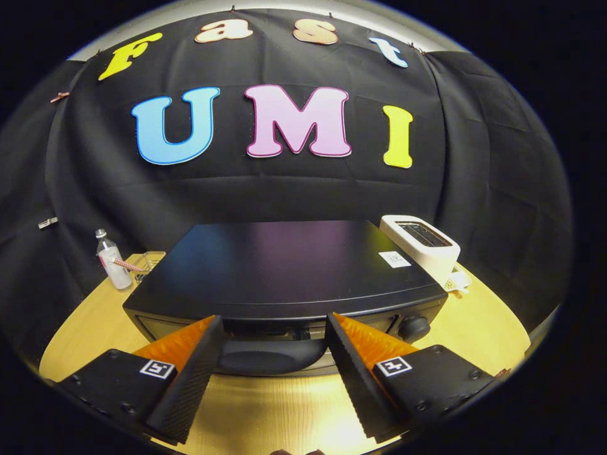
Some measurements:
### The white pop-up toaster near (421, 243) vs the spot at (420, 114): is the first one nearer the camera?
yes

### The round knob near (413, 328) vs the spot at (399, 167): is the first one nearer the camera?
yes

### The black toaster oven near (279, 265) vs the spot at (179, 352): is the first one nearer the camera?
no

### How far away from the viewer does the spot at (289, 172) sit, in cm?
65.5 cm

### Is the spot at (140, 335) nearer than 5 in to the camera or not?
no

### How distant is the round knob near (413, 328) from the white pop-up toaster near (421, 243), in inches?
9.2 in

